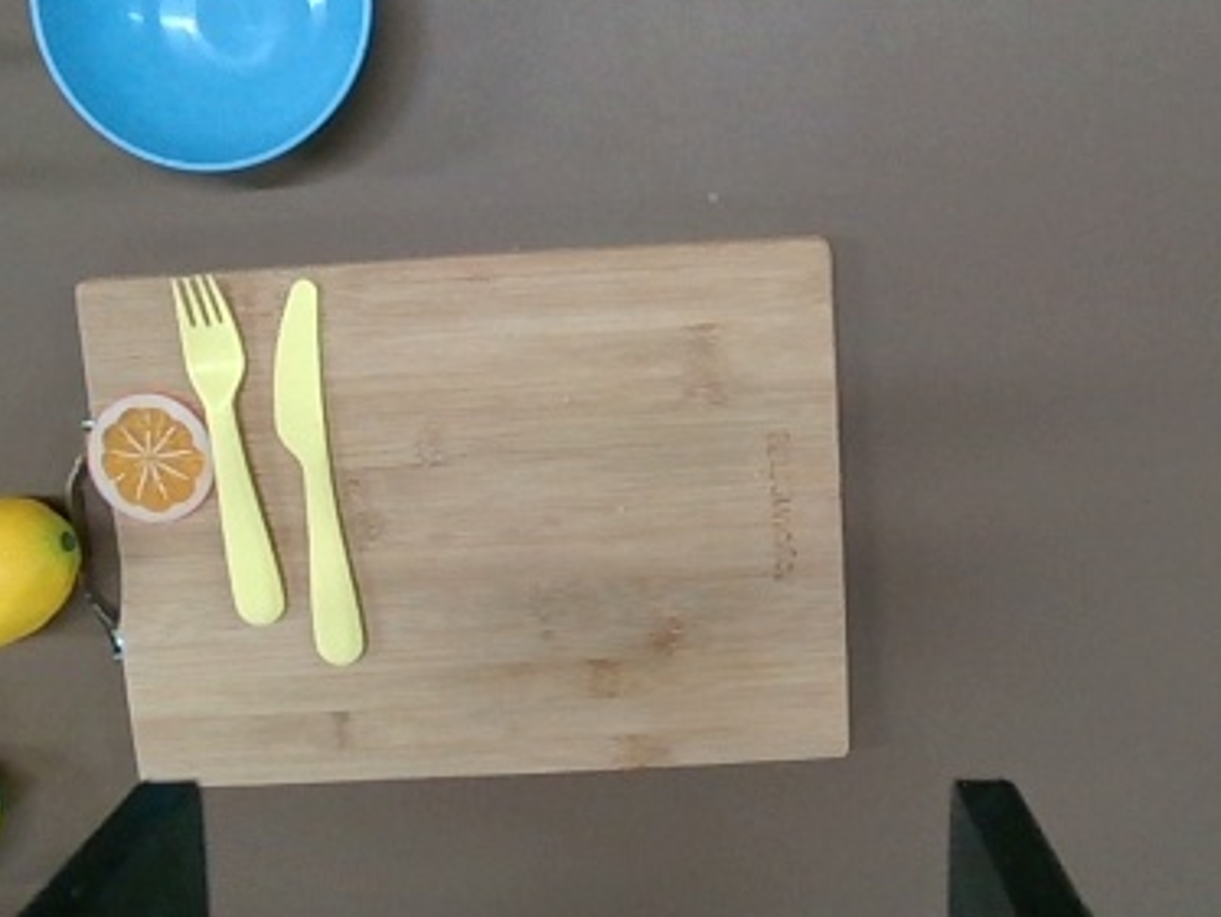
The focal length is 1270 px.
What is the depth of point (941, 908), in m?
0.60
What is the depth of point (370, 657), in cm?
57.3
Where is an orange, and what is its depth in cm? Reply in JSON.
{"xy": [151, 465], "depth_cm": 55.9}
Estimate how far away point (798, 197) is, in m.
0.56
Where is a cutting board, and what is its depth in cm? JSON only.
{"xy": [589, 438], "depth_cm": 55.8}
